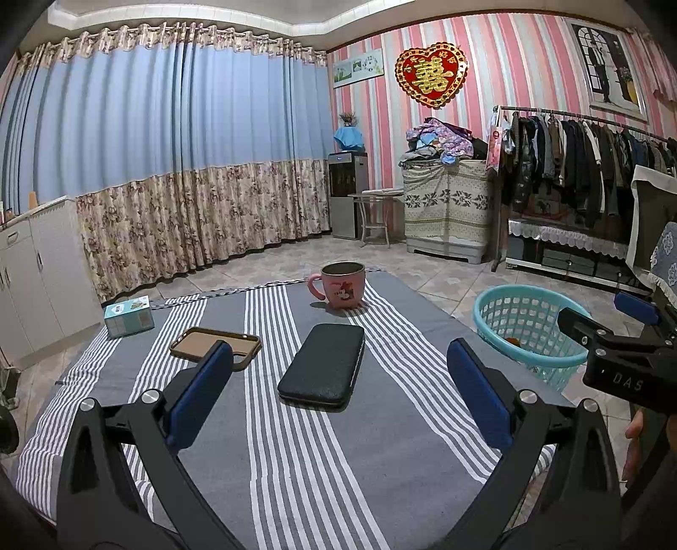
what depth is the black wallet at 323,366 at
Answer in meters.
I'd say 0.297 m.
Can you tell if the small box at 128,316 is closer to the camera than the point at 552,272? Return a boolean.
True
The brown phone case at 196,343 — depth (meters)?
Estimated at 0.360 m.
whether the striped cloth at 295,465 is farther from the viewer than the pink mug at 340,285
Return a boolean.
False
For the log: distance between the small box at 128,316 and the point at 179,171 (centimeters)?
Just about 205.1 cm.
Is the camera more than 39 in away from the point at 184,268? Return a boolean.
True
